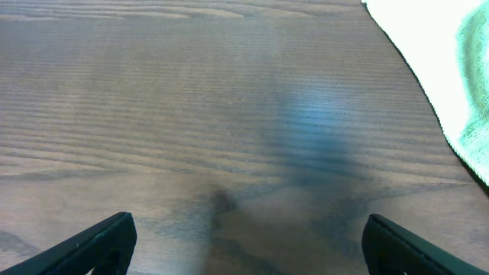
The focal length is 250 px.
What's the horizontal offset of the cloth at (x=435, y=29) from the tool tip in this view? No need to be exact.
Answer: 18 centimeters right.
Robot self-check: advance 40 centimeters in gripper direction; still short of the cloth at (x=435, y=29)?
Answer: No.
